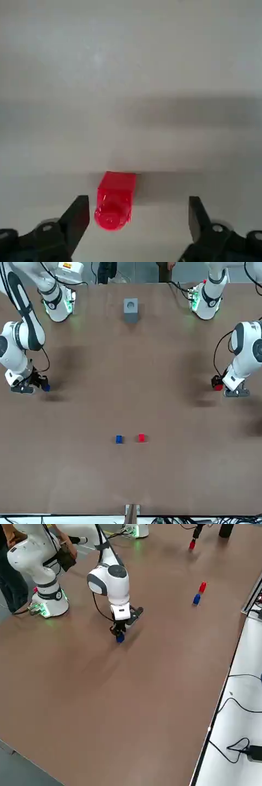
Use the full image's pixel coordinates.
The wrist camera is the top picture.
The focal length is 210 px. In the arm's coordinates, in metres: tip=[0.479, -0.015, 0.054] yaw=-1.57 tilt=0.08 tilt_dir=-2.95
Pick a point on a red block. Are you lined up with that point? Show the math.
Red block: at (115, 207)
Going straight down, the gripper lands at: (142, 172)
Offset right in the picture ≈ -0.020 m
Offset up in the picture ≈ -0.010 m
Picture right, in the arm's axes = (cos(yaw), sin(yaw)) = (cos(-1.57), sin(-1.57)) = (0.001, -1.000)
Picture up, in the arm's axes = (-sin(yaw), cos(yaw)) = (1.000, 0.001)
Move = offset right * picture right + offset up * picture up = -0.020 * (0.001, -1.000) + (-0.010) * (1.000, 0.001) = (-0.010, 0.020) m
New position = tip + move = (0.479, -0.015) + (-0.010, 0.020) = (0.469, 0.005) m
Distance to move = sqrt((-0.010)^2 + 0.020^2) = 0.022 m
Lined up (within 0.02 m)? 0.022 >= 0.02, so no
